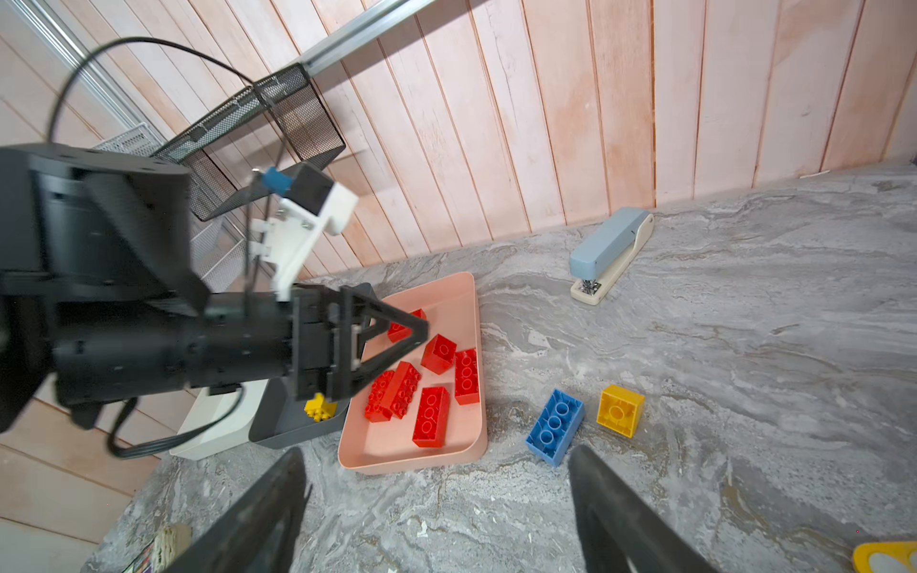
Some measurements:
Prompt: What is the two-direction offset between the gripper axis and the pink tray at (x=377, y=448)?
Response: left 7.2 cm, then down 28.0 cm

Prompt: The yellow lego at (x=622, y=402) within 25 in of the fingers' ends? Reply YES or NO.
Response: YES

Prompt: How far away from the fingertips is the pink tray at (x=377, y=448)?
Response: 36.2 cm

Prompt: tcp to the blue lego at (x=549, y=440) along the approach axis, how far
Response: 16.0 cm

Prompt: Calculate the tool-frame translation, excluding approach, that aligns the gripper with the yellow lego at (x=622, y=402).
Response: right 18.2 cm, then down 14.8 cm

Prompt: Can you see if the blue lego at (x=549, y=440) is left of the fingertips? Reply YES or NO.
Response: NO

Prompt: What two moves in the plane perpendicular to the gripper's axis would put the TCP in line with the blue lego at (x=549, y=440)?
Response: right 11.9 cm, then down 19.6 cm

